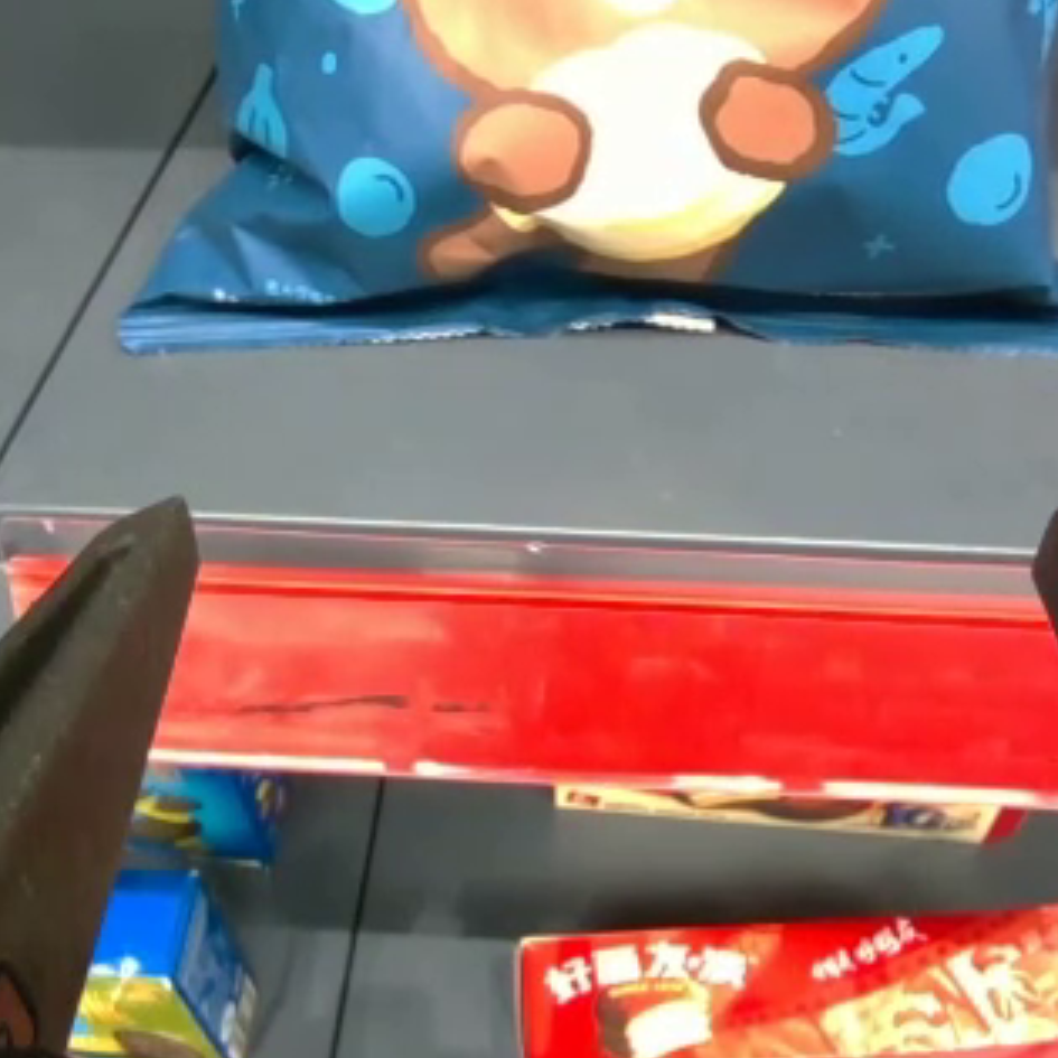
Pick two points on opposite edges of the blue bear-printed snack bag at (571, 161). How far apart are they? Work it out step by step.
Actual size: about 15.6 cm
Edges: (236, 161), (1046, 161)
Size in the image = 1046 - 236 = 810 px
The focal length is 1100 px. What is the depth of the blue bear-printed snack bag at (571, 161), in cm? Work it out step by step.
Distance = focal length * actual size / size in the image = 1100 * 15.6 / 810 = 21.2 cm
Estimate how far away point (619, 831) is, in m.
0.56
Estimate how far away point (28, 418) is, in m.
0.22
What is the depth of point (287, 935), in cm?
53.3
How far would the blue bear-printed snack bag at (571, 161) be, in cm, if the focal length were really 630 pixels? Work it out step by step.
Distance = focal length * actual size / size in the image = 630 * 15.6 / 810 = 12.1 cm
